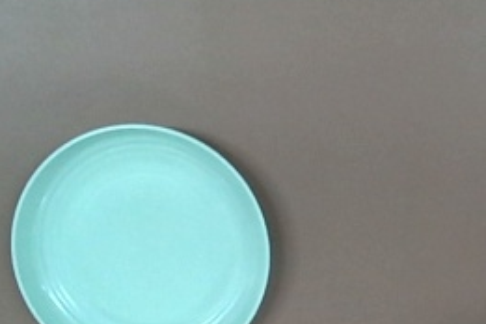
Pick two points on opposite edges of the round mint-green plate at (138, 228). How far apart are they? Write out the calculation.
Real size ≈ 19.8 cm
Edge pixels: (12, 250), (269, 250)
Size in the image = 269 − 12 = 257 px
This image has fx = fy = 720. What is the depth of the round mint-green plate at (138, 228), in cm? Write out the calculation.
Depth = focal length × real size ÷ size in the image = 720 × 19.8 ÷ 257 = 55.5 cm
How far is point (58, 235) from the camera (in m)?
0.569
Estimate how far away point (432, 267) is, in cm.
58.3
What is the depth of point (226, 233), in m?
0.571
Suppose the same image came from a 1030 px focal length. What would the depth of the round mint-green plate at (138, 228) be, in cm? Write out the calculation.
Depth = focal length × real size ÷ size in the image = 1030 × 19.8 ÷ 257 = 79.4 cm
